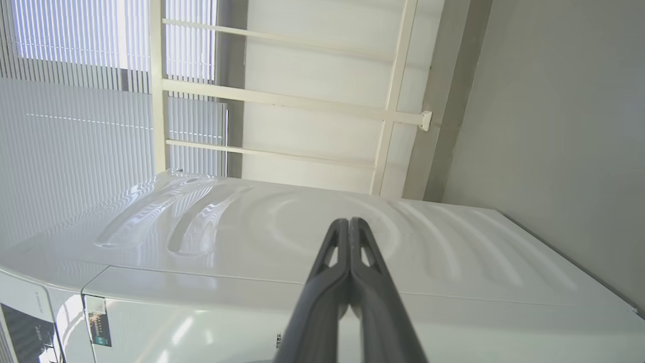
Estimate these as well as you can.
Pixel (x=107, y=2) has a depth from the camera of 111cm.
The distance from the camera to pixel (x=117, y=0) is 110cm.
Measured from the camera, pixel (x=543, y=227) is 60cm away.
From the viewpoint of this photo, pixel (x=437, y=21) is 104cm away.
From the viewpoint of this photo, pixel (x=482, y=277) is 40cm away.
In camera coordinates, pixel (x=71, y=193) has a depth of 133cm.
